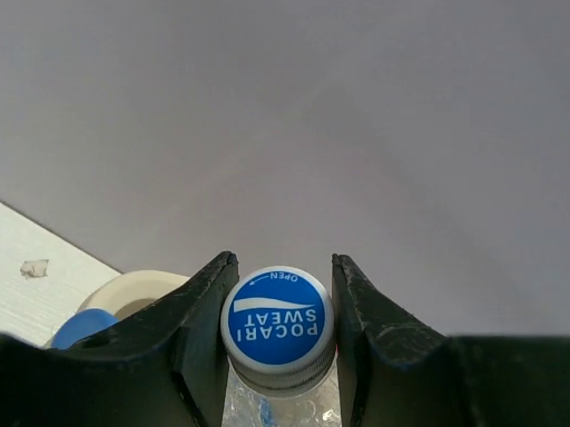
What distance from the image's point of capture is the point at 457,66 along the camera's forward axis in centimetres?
34.6

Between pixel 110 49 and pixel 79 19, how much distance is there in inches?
1.19

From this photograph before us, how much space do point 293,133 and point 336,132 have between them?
40mm

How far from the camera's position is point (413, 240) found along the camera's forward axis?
0.476m

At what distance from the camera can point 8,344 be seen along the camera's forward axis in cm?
3.9

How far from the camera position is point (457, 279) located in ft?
1.679

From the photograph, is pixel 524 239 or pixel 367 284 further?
pixel 524 239

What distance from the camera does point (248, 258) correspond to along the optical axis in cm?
52.2

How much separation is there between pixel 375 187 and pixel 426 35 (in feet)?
0.499

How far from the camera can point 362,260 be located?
1.662ft

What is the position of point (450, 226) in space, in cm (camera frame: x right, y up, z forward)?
(17.6, -1.4, 45.9)

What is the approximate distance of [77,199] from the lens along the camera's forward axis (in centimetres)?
48.4

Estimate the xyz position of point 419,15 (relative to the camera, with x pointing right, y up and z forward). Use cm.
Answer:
(10.1, 15.0, 32.4)

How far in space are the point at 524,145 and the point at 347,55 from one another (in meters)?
0.183

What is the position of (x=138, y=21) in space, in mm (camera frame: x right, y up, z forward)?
(-116, 152, 348)

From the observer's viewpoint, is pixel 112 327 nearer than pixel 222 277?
Yes

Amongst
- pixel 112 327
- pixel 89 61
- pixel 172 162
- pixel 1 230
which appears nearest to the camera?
pixel 112 327

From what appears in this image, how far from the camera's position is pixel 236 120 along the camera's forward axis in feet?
1.310

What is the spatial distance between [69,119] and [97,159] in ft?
0.154

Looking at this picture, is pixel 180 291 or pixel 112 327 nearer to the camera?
pixel 112 327

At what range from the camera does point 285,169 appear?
1.410 ft

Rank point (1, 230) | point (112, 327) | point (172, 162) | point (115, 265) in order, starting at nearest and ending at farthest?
point (112, 327)
point (172, 162)
point (1, 230)
point (115, 265)

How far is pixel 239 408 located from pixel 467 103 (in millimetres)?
322
